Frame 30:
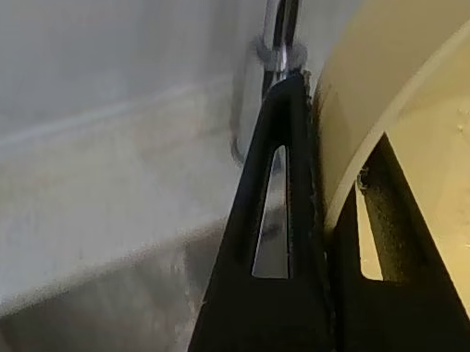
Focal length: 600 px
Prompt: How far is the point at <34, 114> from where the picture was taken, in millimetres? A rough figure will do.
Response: 504

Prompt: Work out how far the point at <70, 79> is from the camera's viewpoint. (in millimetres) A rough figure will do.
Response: 503

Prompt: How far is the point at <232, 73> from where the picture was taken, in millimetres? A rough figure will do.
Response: 579

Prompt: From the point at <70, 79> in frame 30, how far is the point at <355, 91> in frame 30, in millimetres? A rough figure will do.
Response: 434

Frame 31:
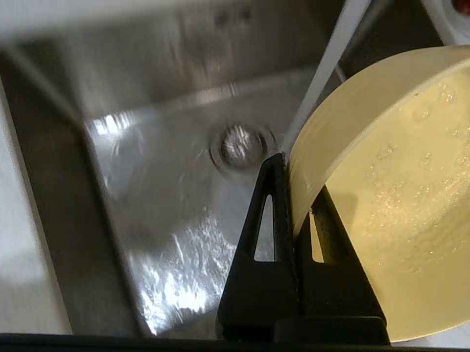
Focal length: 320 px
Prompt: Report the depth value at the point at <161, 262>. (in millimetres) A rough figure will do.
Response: 500

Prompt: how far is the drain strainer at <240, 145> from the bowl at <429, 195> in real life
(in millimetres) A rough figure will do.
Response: 409

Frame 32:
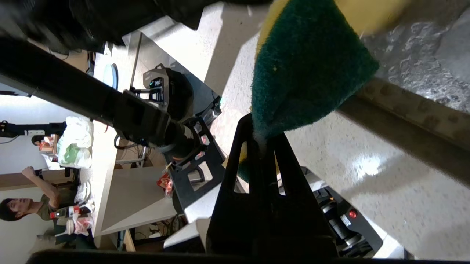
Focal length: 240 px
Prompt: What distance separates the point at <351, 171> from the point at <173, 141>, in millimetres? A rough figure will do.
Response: 377

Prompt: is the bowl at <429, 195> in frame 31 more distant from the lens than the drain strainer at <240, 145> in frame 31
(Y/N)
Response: N

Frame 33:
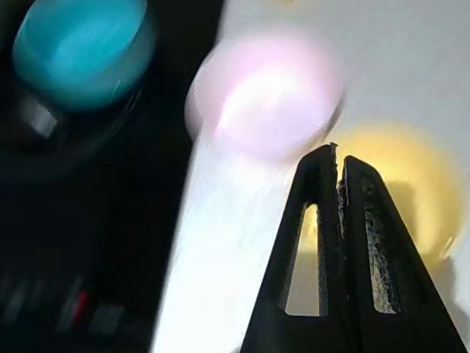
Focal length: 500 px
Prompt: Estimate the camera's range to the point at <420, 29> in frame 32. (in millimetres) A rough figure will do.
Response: 439

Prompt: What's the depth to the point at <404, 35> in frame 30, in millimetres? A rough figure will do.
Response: 97

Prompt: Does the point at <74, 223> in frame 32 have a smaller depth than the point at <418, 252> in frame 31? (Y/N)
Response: N

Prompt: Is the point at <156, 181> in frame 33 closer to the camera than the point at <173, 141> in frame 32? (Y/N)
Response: Y

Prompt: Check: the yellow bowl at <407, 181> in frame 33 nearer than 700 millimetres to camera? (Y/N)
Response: Y

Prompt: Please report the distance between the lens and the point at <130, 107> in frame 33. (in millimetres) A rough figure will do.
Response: 484

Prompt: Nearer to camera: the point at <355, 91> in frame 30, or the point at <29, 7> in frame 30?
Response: point at <355, 91> in frame 30

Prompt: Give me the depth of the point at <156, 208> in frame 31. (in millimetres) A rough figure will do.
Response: 516

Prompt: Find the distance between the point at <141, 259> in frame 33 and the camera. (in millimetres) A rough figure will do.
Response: 408

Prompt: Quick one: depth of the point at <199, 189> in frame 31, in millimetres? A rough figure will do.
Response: 530

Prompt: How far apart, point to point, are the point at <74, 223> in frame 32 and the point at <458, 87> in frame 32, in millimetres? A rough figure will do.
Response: 1826

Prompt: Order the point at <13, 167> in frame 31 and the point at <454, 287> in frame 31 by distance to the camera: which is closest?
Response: point at <454, 287> in frame 31

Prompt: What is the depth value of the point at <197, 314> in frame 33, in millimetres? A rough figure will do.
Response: 381

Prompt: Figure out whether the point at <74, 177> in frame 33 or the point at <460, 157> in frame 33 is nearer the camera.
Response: point at <460, 157> in frame 33

